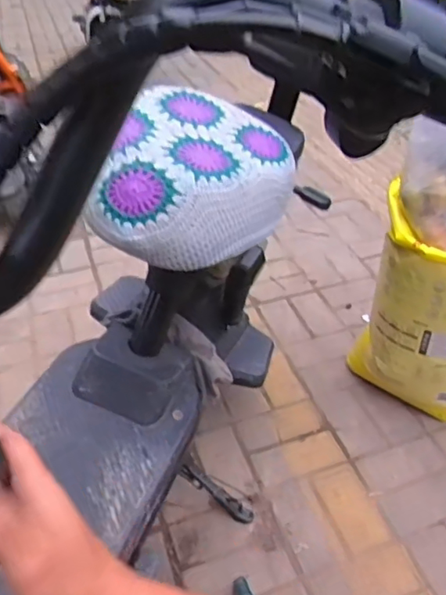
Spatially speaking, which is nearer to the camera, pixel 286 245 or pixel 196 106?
pixel 196 106

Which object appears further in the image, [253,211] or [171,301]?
[171,301]

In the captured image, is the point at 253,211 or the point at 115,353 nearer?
the point at 253,211

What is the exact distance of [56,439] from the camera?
81.0 centimetres

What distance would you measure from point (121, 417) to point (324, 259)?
98.3cm

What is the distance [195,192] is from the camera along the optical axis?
661 millimetres

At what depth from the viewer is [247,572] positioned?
3.105 ft

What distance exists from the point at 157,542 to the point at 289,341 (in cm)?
60.9

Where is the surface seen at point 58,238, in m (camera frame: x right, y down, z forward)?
(-0.070, -0.025, 0.253)

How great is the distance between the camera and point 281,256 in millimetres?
1750

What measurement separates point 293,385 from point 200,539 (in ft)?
1.426

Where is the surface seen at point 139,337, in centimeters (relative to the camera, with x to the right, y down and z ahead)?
(-12.9, 6.4, 88.9)

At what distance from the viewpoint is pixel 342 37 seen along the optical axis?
18.2 centimetres

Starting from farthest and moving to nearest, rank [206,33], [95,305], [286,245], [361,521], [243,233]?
[286,245], [95,305], [361,521], [243,233], [206,33]

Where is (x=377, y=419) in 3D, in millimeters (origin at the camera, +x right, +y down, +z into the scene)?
(343, 272, 1195)

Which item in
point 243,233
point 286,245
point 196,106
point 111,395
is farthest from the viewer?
point 286,245

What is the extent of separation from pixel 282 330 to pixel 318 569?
657 mm

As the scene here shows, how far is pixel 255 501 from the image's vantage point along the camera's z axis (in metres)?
1.067

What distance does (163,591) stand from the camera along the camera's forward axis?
325 mm

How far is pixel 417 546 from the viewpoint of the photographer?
37.52 inches

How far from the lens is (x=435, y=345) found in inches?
41.00

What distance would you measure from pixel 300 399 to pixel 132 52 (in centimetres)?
113.0

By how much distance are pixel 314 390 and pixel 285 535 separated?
0.373m
